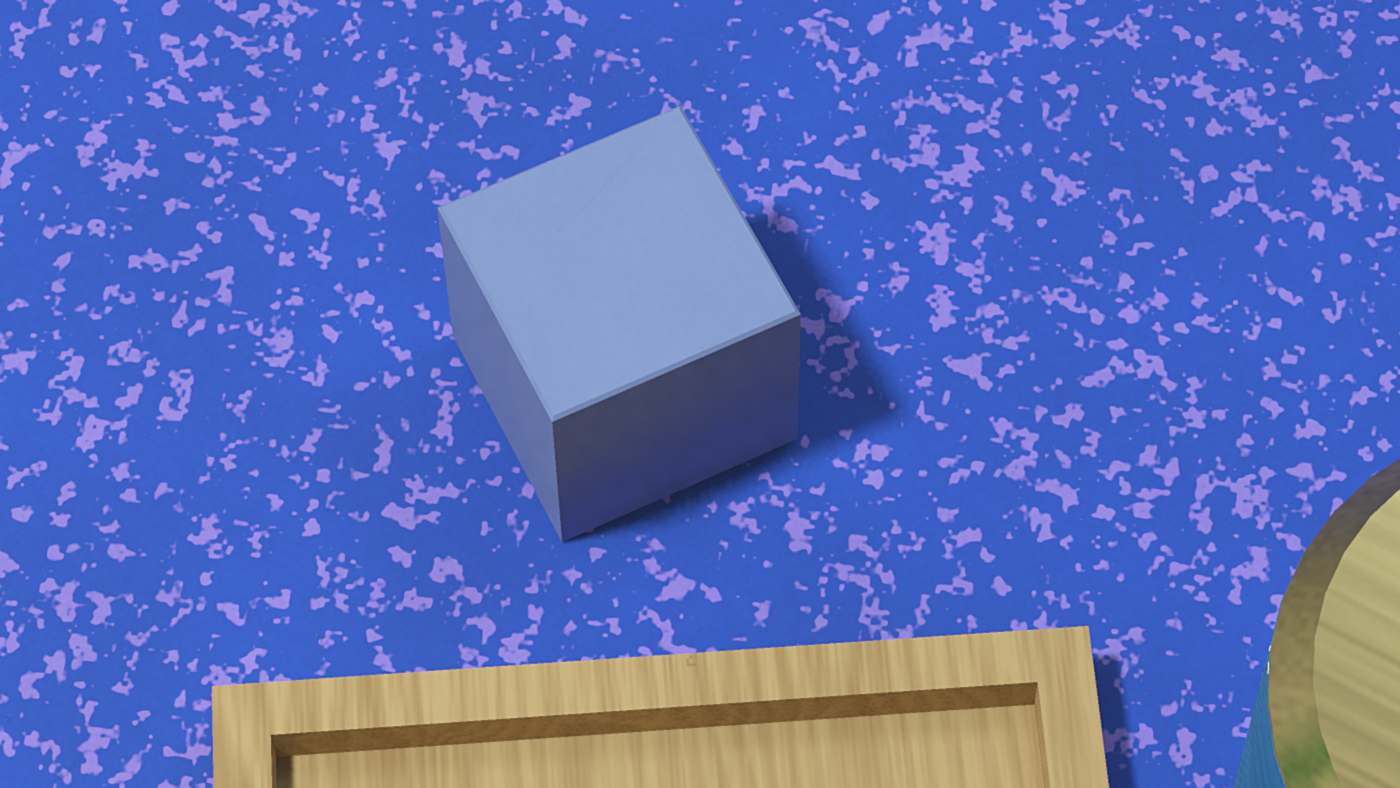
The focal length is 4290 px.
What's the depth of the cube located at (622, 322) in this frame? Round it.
Approximately 55 cm.

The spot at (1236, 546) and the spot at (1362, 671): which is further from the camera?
Probably the spot at (1236, 546).

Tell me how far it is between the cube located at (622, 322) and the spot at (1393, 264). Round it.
About 11 cm.

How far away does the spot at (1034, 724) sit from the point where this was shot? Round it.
I'd say 56 cm.

